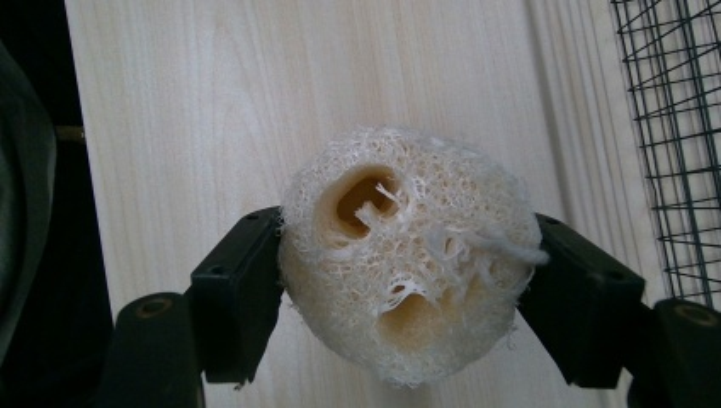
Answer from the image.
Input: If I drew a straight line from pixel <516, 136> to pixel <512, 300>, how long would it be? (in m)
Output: approx. 0.102m
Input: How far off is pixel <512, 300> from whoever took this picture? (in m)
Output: approx. 0.084m
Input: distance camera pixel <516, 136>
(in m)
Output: approx. 0.164m
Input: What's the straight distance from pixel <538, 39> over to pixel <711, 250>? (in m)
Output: approx. 0.119m
